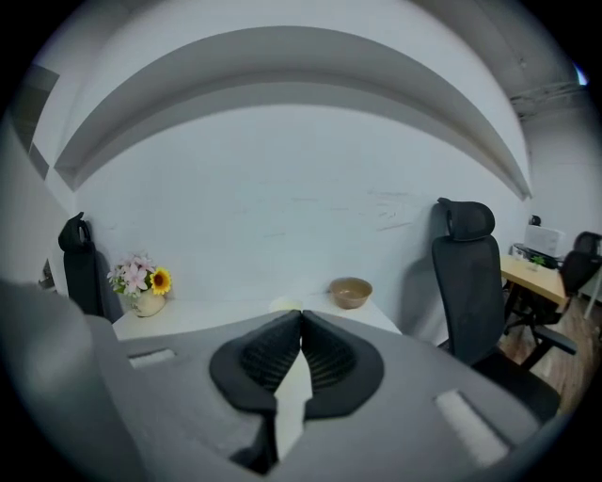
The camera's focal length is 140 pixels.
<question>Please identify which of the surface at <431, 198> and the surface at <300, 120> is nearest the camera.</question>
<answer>surface at <300, 120></answer>
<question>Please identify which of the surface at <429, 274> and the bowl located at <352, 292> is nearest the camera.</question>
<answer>bowl located at <352, 292></answer>
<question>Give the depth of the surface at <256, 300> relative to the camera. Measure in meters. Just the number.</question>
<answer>0.401</answer>
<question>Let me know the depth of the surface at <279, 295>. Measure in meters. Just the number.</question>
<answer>0.412</answer>
